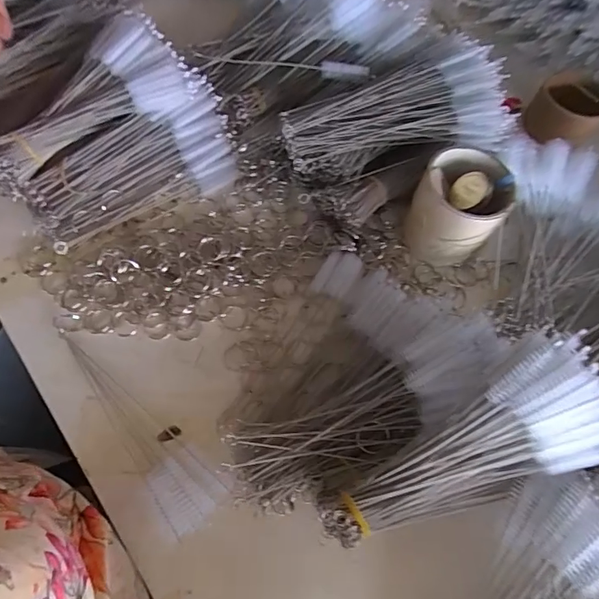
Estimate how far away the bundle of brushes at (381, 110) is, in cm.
45.1
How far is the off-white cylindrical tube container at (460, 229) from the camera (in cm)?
44.1
